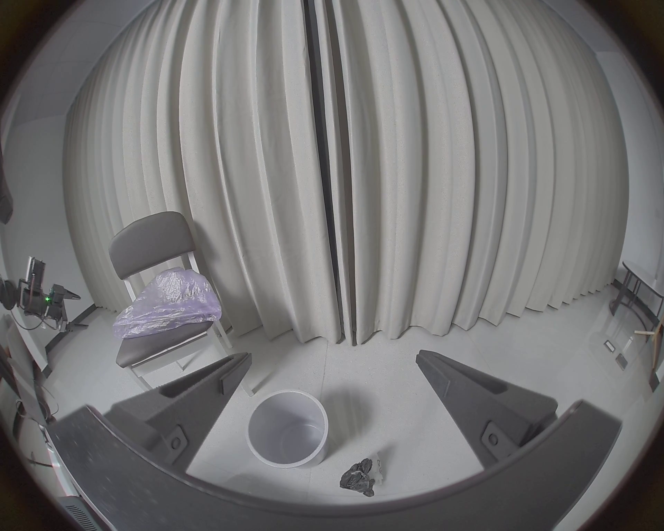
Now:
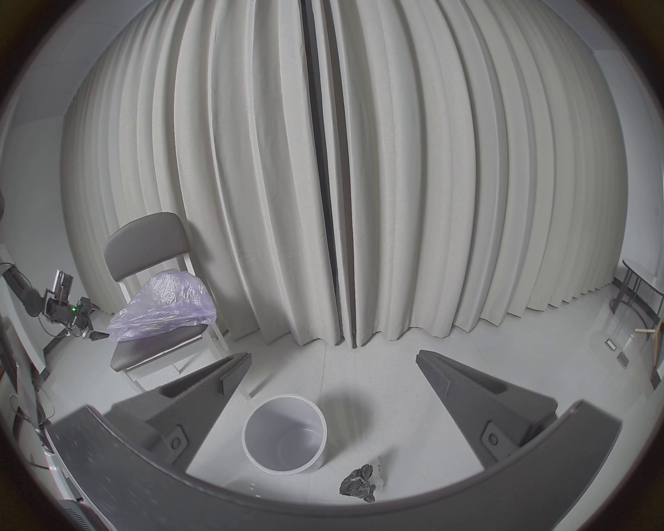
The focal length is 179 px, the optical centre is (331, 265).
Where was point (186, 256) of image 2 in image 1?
[190, 255]
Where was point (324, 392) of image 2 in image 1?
[325, 388]
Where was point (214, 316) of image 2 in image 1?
[220, 313]
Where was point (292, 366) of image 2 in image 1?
[294, 363]
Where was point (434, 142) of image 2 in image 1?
[435, 145]
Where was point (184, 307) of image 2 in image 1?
[190, 304]
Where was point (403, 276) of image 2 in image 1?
[404, 275]
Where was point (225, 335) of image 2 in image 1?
[228, 332]
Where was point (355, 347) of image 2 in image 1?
[355, 345]
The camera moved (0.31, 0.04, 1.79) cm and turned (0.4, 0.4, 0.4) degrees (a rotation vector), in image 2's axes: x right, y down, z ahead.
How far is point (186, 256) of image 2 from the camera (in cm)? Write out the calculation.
Match in image 1: (190, 255)
Lens distortion: too large to triangulate
Depth by eye: about 68.1 cm
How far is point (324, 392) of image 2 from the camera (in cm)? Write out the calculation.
Match in image 1: (325, 388)
Lens distortion: too large to triangulate
Depth by eye: about 66.1 cm
